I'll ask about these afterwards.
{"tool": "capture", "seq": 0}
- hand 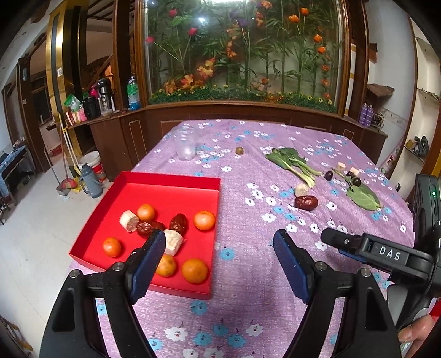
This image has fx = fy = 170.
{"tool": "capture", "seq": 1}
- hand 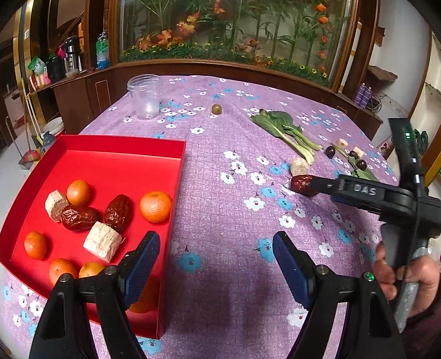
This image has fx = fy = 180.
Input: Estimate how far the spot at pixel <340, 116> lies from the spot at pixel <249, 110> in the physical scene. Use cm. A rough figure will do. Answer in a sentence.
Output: I get 45 centimetres.
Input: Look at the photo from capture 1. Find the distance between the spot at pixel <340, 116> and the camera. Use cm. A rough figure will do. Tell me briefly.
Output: Around 57 centimetres.
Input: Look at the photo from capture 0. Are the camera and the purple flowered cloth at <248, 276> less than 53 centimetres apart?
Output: yes
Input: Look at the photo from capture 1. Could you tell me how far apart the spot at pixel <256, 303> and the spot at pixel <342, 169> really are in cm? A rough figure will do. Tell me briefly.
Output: ~32 centimetres
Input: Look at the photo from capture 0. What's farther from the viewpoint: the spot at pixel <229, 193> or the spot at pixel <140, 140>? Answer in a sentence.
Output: The spot at pixel <140, 140> is further.
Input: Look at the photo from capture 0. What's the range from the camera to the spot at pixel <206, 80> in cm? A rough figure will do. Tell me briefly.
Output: Somewhere near 119 centimetres.
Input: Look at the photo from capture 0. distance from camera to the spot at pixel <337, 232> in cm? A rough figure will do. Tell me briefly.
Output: 15 centimetres from the camera.
